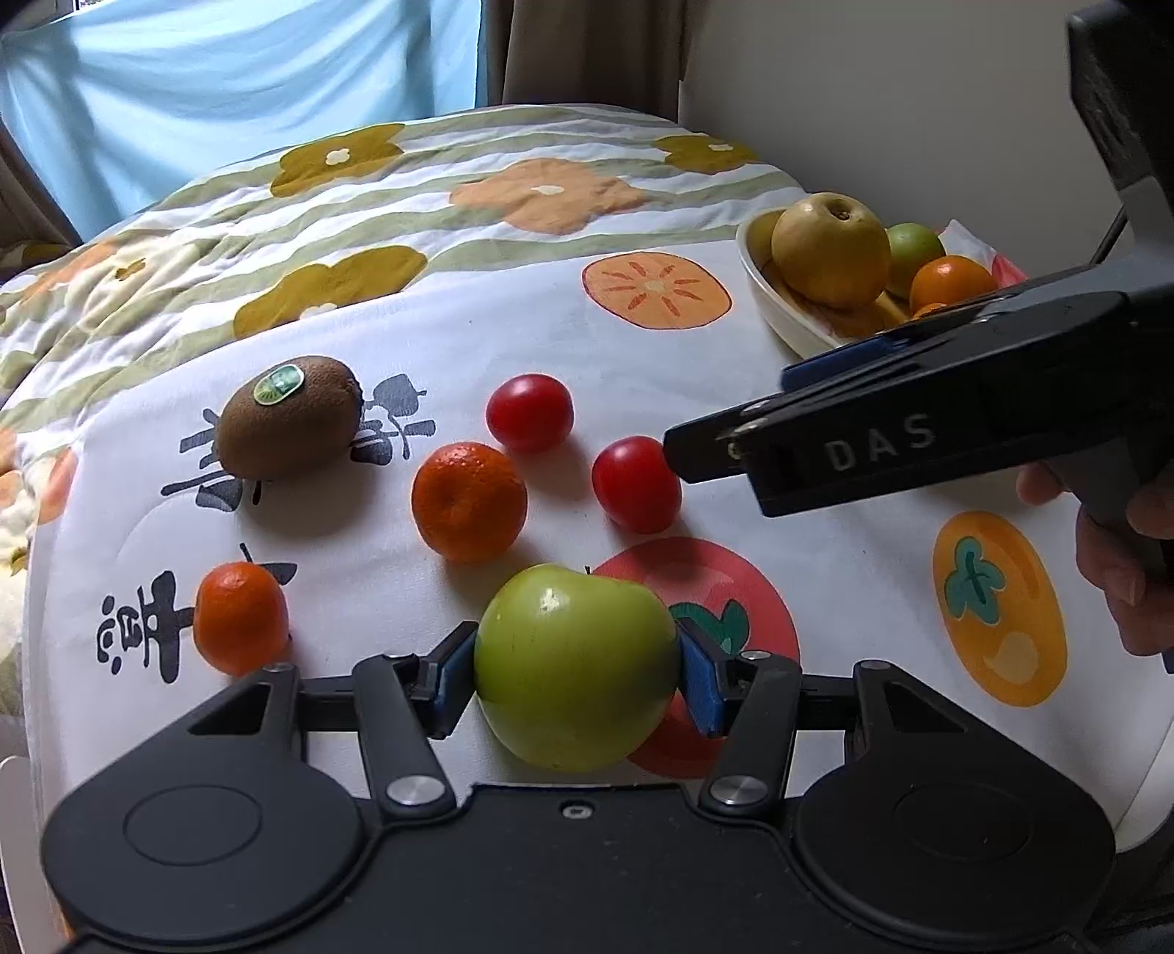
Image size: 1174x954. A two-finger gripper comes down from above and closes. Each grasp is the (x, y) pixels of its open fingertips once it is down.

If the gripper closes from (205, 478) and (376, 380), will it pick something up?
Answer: Yes

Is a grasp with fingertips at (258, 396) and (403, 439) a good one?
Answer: Yes

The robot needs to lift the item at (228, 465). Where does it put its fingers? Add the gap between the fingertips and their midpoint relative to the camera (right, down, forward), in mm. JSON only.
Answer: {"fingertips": [[212, 474], [381, 396]], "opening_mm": 82, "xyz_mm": [-118, -31, 206]}

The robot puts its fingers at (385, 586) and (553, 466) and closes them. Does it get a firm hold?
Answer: Yes

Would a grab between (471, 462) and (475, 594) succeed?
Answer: Yes

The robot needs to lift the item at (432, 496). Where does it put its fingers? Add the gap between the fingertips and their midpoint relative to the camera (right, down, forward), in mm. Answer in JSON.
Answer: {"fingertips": [[390, 539], [556, 507]], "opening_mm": 60, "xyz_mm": [-36, 5, 188]}

